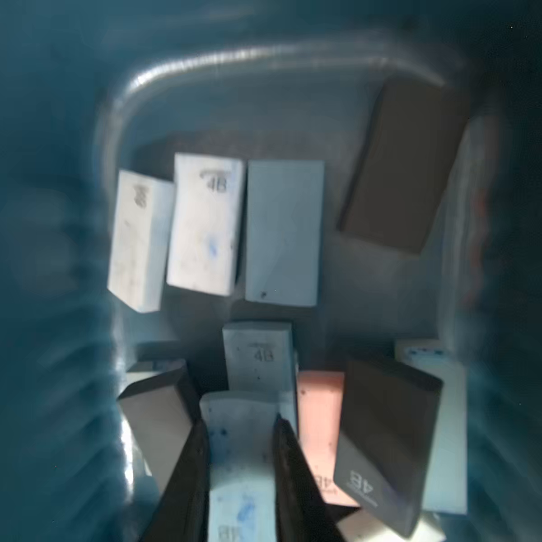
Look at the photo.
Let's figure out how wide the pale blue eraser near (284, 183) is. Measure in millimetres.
My estimate is 24 mm.
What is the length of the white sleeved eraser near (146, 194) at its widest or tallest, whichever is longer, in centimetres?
It's about 4.6 cm long.
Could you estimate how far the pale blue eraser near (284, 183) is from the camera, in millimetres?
About 96 mm from the camera.
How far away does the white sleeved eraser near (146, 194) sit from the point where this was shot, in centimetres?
I'd say 10.2 cm.
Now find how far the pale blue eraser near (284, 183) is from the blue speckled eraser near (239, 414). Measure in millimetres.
That's roughly 66 mm.
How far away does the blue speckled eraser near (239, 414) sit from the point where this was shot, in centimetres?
Approximately 8.8 cm.
